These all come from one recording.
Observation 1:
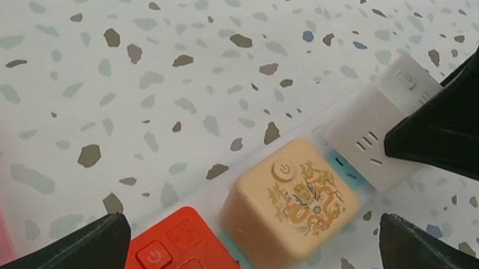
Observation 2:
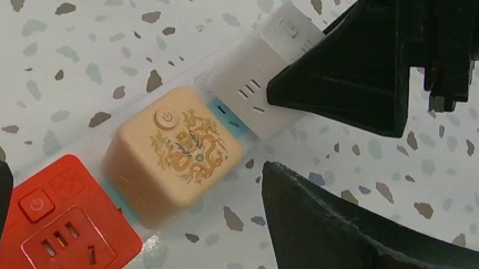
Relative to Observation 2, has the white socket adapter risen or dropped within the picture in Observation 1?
dropped
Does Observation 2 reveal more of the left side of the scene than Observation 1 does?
no
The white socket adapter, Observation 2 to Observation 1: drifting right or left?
right
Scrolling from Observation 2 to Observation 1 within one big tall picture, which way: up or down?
up
